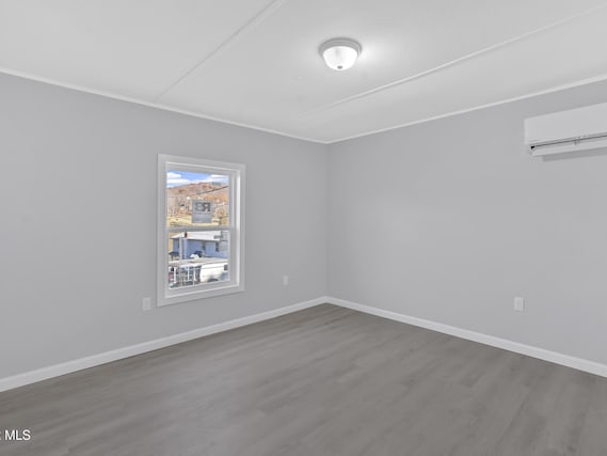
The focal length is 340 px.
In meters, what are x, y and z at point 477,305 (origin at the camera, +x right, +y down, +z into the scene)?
(1.88, 0.84, 3.55)

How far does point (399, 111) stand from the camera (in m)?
3.66

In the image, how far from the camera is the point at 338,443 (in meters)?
2.00

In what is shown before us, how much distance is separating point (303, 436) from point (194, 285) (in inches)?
90.6

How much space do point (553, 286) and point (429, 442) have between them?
201 centimetres

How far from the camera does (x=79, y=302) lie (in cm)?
306

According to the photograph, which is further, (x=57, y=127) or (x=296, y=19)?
(x=57, y=127)

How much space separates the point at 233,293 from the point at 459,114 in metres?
3.32

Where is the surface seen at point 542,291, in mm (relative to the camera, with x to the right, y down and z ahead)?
(2258, 594, 3089)

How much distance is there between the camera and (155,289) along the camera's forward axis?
3.51 meters

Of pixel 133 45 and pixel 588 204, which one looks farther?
pixel 588 204

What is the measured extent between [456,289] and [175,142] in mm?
3471

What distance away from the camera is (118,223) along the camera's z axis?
3.27 metres

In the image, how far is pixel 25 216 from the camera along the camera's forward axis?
111 inches

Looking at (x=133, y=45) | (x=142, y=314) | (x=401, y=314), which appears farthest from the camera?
(x=401, y=314)

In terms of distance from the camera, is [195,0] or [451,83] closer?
[195,0]

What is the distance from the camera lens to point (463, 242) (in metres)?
3.66

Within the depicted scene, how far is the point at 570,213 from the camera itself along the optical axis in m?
2.92

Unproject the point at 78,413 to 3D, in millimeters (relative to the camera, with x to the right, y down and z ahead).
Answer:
(-1541, 1274, 2367)

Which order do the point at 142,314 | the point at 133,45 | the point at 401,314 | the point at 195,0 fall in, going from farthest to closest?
the point at 401,314 → the point at 142,314 → the point at 133,45 → the point at 195,0

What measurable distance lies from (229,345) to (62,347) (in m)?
1.45

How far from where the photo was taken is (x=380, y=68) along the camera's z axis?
2.59 m

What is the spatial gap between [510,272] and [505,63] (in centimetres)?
196
